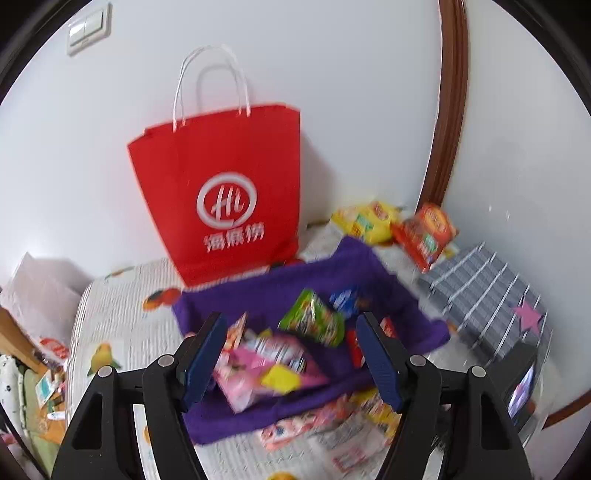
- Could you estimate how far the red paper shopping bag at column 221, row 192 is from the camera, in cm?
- about 28.2 cm
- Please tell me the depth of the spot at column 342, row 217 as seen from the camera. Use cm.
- about 45.8 cm
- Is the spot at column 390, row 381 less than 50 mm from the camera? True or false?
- false
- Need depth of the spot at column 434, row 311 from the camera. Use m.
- about 0.329 m
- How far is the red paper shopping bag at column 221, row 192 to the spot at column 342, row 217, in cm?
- about 26.4 cm
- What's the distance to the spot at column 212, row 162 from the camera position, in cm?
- about 25.0 cm
